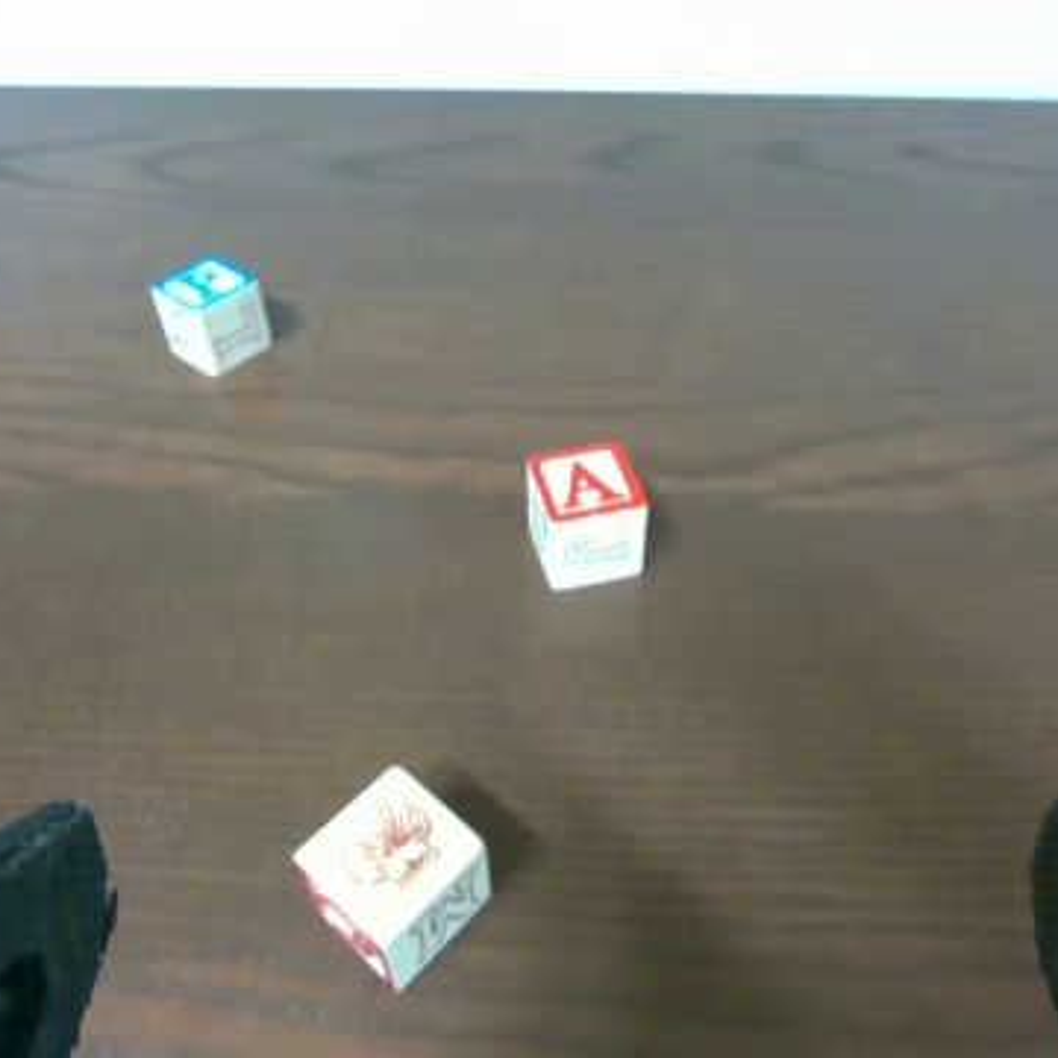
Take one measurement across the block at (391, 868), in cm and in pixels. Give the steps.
Real span ≈ 3.8 cm
Edge pixels: (337, 815), (456, 933)
Span in pixels = sqrt((456 - 337)^2 + (933 - 815)^2) = 168 px
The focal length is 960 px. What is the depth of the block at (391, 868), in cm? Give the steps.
Depth = focal length * real span / span in pixels = 960 * 3.8 / 168 = 21.7 cm
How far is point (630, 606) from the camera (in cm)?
29.1
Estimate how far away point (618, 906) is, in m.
0.226
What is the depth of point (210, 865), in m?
0.234
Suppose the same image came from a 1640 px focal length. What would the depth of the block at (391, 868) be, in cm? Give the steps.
Depth = focal length * real span / span in pixels = 1640 * 3.8 / 168 = 37.1 cm
